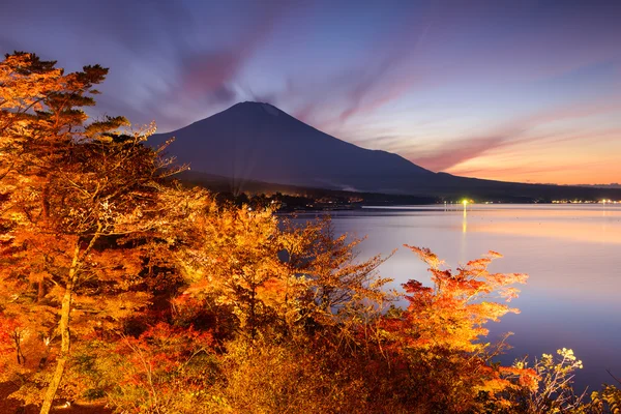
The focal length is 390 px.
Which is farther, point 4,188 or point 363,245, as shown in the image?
point 363,245

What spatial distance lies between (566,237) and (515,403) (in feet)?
187

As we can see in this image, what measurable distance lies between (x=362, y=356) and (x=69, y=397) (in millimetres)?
8050

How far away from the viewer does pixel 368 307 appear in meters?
10.5

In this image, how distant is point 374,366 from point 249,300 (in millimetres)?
3865

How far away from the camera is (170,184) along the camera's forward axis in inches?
836

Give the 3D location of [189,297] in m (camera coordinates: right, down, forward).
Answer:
(-4.48, 3.36, 14.52)

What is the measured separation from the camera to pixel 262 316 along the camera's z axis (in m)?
11.8

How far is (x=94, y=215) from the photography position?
856 centimetres

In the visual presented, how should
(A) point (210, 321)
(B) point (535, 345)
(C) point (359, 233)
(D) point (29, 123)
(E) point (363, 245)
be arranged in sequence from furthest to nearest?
(C) point (359, 233) > (E) point (363, 245) > (B) point (535, 345) > (A) point (210, 321) > (D) point (29, 123)

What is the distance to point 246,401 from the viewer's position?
6902 mm

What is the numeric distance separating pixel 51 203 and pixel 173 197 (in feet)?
16.4

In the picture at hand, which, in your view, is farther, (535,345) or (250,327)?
(535,345)

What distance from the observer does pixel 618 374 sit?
49.0 ft

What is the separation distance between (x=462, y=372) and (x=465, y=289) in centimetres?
233

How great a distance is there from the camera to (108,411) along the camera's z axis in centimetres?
1029

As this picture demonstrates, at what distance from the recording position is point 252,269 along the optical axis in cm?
1130

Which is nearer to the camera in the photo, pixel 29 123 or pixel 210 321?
pixel 29 123

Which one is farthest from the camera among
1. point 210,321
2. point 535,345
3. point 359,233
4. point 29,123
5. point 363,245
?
point 359,233

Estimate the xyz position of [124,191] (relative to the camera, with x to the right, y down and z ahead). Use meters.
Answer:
(-7.01, -0.57, 14.77)

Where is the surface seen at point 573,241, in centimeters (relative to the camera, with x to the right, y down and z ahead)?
(3511, 462, 5216)

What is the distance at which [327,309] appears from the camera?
1329 centimetres

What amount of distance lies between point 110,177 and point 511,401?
12.7 m
